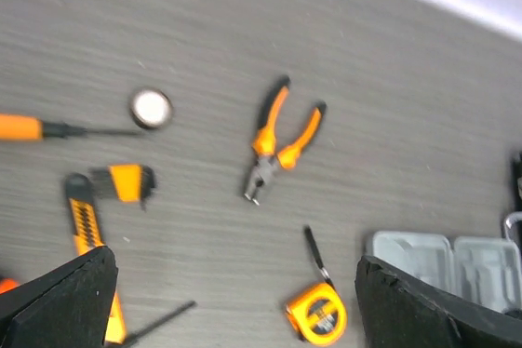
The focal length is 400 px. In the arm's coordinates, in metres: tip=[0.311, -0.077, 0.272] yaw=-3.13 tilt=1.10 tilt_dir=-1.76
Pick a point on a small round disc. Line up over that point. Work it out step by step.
Small round disc: at (149, 104)
Going straight down, the gripper lands at: (139, 278)
Offset right in the picture ~ 0.000 m
Offset up in the picture ~ 0.176 m
Picture right, in the arm's axes = (cos(yaw), sin(yaw)) = (cos(-3.13), sin(-3.13)) = (-1.000, -0.012)
Picture up, in the arm's axes = (-sin(yaw), cos(yaw)) = (0.012, -1.000)
Move = offset right * picture right + offset up * picture up = 0.000 * (-1.000, -0.012) + 0.176 * (0.012, -1.000) = (0.002, -0.176) m
New position = tip + move = (0.311, -0.077) + (0.002, -0.176) = (0.313, -0.253) m
Distance to move = sqrt(0.002**2 + (-0.176)**2) = 0.176 m
Lined up before the move (within 0.02 m)? 0.176 >= 0.02, so no
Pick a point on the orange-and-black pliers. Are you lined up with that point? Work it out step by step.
Orange-and-black pliers: at (272, 160)
Going straight down, the gripper lands at: (139, 278)
Offset right in the picture ~ 0.137 m
Offset up in the picture ~ 0.130 m
Picture right, in the arm's axes = (cos(yaw), sin(yaw)) = (cos(-3.13), sin(-3.13)) = (-1.000, -0.012)
Picture up, in the arm's axes = (-sin(yaw), cos(yaw)) = (0.012, -1.000)
Move = offset right * picture right + offset up * picture up = 0.137 * (-1.000, -0.012) + 0.130 * (0.012, -1.000) = (-0.135, -0.132) m
New position = tip + move = (0.311, -0.077) + (-0.135, -0.132) = (0.176, -0.209) m
Distance to move = sqrt((-0.135)**2 + (-0.132)**2) = 0.189 m
Lined up (within 0.02 m)? 0.189 >= 0.02, so no
